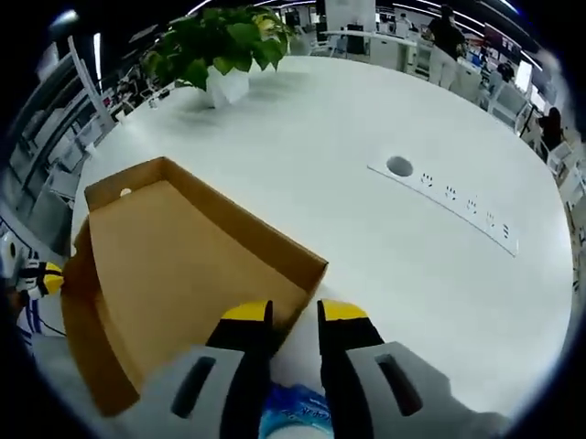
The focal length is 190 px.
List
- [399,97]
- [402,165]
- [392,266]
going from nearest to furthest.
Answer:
1. [392,266]
2. [402,165]
3. [399,97]

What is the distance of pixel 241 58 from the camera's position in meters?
0.30

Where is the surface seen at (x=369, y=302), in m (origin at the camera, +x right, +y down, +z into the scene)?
(0.071, 0.081, 0.159)

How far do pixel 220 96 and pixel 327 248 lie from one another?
0.46 m

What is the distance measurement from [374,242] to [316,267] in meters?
0.08

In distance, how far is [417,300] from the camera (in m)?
0.15

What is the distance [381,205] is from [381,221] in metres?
0.02

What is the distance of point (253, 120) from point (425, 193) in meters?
0.34

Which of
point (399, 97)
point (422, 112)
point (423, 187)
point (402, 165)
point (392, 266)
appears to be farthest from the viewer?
point (399, 97)

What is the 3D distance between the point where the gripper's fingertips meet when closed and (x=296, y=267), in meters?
0.03

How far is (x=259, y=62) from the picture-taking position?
1.146 ft

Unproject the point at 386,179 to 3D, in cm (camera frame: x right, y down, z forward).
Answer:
(12.2, -4.8, 23.1)

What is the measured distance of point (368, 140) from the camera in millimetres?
276

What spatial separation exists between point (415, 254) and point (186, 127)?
540mm

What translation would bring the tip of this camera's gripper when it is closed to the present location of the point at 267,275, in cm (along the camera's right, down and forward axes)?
(-3.6, 0.0, 4.4)

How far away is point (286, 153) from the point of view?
28.1 cm

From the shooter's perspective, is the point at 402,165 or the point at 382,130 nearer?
the point at 402,165

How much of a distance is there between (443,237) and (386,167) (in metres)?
0.12

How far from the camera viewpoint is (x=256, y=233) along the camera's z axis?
0.17 metres

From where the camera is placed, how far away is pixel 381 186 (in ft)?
0.74

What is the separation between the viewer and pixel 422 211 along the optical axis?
199 mm

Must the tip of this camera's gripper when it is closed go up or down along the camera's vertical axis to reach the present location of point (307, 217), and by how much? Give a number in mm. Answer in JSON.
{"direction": "up", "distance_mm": 54}

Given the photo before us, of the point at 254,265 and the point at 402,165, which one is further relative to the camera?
the point at 402,165

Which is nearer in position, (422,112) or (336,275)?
(336,275)

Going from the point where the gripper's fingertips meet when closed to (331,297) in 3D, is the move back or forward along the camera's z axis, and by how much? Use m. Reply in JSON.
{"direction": "forward", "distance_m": 0.040}

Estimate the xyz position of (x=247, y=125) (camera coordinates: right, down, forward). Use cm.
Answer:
(-9.2, -17.8, 34.5)

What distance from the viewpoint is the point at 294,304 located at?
152mm
